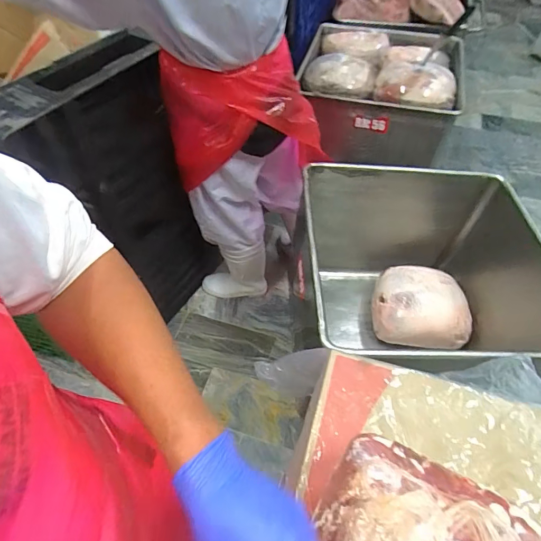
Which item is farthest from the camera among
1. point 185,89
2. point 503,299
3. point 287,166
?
point 503,299

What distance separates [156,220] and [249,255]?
0.361 metres

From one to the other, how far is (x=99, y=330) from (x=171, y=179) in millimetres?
907

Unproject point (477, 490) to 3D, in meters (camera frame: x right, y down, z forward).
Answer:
(0.256, 0.272, 0.484)

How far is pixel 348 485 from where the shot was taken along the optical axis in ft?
1.546

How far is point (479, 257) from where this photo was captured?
1.374m

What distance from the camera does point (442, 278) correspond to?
1.290m

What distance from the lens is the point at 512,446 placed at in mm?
619

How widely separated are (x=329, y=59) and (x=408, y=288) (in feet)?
3.076

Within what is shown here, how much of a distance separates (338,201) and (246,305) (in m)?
0.637

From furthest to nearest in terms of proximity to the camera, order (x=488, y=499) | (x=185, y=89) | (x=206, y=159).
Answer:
(x=206, y=159), (x=185, y=89), (x=488, y=499)

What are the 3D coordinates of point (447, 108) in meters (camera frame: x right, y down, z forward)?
(0.610, -0.561, 1.352)

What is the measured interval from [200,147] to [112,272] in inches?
30.86

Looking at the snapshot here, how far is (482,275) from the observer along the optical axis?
1409mm

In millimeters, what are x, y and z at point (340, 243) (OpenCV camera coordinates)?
(262, -100, 1467)

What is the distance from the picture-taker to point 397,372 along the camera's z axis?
698 millimetres

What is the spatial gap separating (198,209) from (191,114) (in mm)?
326

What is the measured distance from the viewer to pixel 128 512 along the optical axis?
1.137 feet

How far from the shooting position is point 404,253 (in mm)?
1452

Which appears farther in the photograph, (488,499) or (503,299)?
(503,299)

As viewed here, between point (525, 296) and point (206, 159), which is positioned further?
point (525, 296)

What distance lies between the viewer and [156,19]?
0.788 meters
